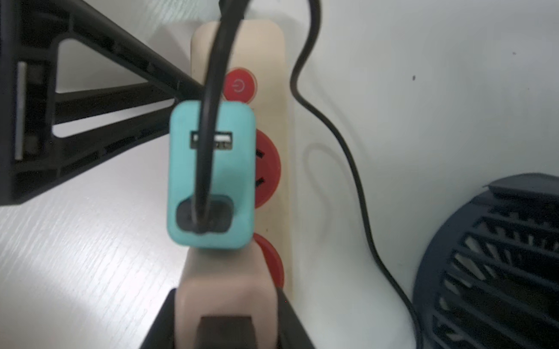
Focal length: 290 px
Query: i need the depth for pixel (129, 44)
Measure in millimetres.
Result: 95 mm.
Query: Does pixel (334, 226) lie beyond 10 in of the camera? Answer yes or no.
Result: No.
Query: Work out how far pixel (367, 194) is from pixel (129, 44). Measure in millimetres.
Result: 139 mm.
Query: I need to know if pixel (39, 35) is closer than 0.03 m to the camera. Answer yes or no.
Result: No.
